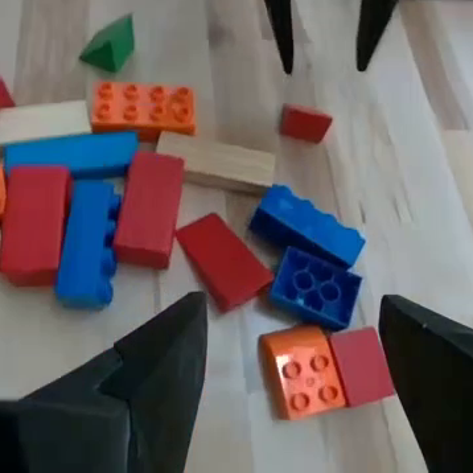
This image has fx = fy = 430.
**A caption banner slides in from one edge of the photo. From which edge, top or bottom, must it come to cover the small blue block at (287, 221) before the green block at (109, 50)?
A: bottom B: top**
A

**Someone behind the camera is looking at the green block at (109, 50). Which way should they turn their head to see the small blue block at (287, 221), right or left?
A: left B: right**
B

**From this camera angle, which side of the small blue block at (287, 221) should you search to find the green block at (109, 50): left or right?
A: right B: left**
B

